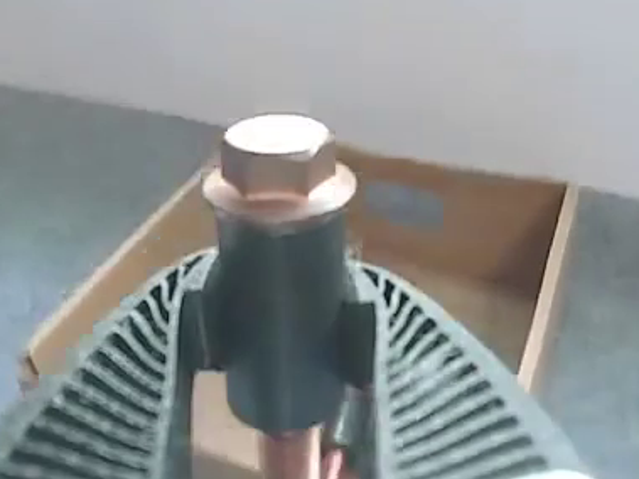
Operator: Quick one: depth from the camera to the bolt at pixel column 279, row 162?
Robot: 10.7 cm
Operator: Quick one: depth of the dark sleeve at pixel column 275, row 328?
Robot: 11.0 cm
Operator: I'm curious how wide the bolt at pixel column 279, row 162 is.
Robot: 1.7 cm
